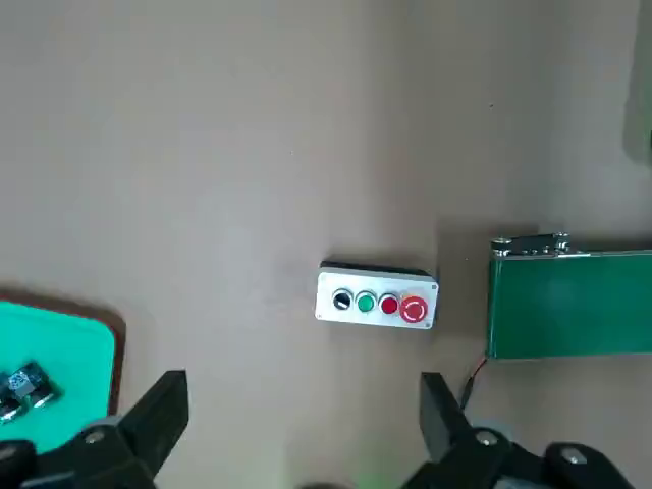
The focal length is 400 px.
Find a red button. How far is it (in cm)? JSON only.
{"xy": [413, 306], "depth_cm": 54.6}
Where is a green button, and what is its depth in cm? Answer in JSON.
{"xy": [365, 303], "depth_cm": 55.2}
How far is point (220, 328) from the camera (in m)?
0.642
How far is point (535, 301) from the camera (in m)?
0.565
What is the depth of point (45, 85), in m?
0.561
